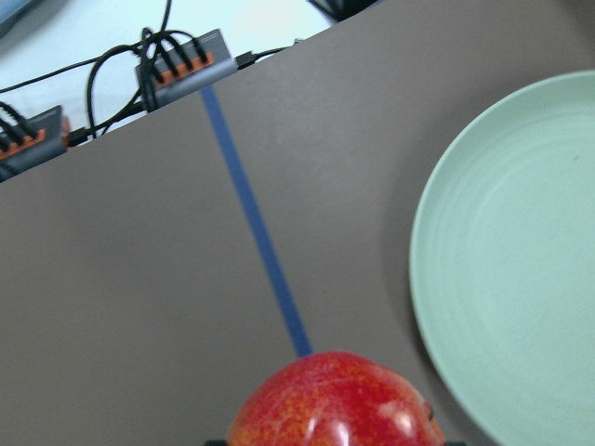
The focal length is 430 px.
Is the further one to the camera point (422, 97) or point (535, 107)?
point (422, 97)

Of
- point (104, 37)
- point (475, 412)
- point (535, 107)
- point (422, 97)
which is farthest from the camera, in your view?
point (104, 37)

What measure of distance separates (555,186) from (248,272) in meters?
0.209

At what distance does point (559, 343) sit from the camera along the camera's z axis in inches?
10.26

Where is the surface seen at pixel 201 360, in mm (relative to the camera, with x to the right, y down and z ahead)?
(-62, 91, 278)

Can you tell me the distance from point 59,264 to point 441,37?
0.321 metres

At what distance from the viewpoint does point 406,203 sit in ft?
0.936

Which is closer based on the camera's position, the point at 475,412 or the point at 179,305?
the point at 475,412

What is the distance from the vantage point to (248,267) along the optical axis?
0.289 metres

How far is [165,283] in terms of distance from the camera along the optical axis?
0.292 m

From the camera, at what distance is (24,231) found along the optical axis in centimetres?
31.6

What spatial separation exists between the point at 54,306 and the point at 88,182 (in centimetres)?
9.1

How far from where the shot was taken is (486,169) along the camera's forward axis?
0.924 feet

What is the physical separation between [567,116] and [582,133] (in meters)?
0.015

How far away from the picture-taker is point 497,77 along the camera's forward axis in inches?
11.87

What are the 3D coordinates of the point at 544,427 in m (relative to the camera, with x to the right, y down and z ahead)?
(0.145, 0.122, 0.251)

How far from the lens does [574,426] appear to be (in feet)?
0.820

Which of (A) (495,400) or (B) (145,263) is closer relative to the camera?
(A) (495,400)

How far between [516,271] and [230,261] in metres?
0.185

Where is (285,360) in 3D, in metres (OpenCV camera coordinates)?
(-0.008, 0.089, 0.276)

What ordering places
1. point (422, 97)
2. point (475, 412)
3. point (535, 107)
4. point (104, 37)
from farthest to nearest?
point (104, 37) → point (422, 97) → point (535, 107) → point (475, 412)

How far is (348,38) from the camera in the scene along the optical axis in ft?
1.059

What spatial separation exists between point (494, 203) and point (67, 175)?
0.303m
